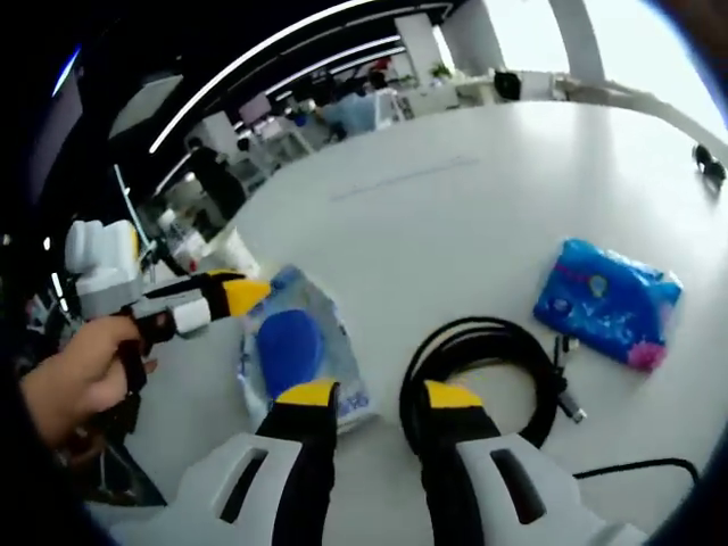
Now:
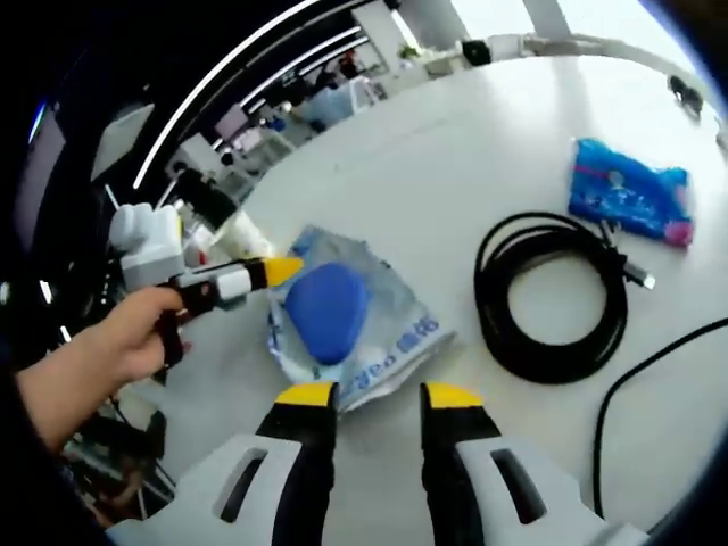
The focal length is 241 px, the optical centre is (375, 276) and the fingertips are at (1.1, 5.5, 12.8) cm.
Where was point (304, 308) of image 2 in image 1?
[269, 346]
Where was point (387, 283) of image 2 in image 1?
[339, 349]
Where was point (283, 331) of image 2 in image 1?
[251, 360]
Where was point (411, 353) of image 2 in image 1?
[342, 419]
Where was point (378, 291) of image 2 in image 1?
[330, 354]
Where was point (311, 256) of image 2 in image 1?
[285, 297]
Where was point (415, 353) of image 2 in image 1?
[345, 421]
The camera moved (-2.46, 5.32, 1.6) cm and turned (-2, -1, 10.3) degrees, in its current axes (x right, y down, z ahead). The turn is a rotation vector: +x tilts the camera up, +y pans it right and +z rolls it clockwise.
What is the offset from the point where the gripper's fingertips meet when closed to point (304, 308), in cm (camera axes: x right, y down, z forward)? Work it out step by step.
Match in image 1: (269, 346)
Lens distortion: too large to triangulate
Depth ≈ 20.9 cm
Right of the camera ≈ -6.4 cm
Down from the camera ≈ 2.9 cm
Offset = (right, down, depth) − fingertips = (-6.4, 2.9, 20.9) − (1.1, 5.5, 12.8) = (-7.5, -2.6, 8.1) cm
Between the fingers? no
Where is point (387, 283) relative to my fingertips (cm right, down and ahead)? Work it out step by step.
Match in image 1: (339, 349)
Lens distortion: small
Corrected for the turn = (339, 349) rotated by (2, 1, -10.3) degrees = (356, 345)
Parallax in y = 345 − 283 = 62 px
Pixels from centre = 345 − 276 = 69 px
Depth = (focal length × move down − pixels from centre × move ahead) / parallax = (241 × 5.32 − 69 × 1.6) / 62 = (1282.12 − 110.4) / 62 = 1171.72 / 62 = 18.9 cm
Right of the camera = (x − centre x) × depth / focal length = (387 − 375) × 18.9 / 241 = 0.9 cm
Down from the camera = (y − centre y) × depth / focal length = (283 − 276) × 18.9 / 241 = 0.5 cm
Offset = (right, down, depth) − fingertips = (0.9, 0.5, 18.9) − (1.1, 5.5, 12.8) = (-0.2, -5.0, 6.1) cm
Between the fingers? no
